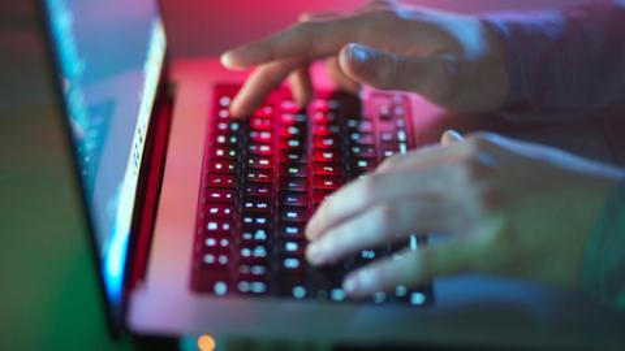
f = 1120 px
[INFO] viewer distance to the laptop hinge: 42.1 inches
